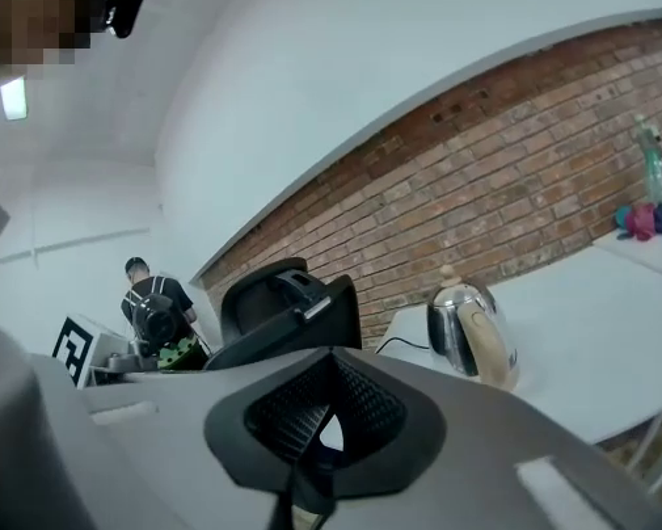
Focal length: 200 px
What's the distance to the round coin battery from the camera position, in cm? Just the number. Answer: Not in this picture.
how far away is pixel column 511, row 249 from the camera in this shot
Report lengths in cm. Just the number. Answer: 54.7
Estimate depth: the kettle. Report lengths in cm. Just the number. Answer: 22.7
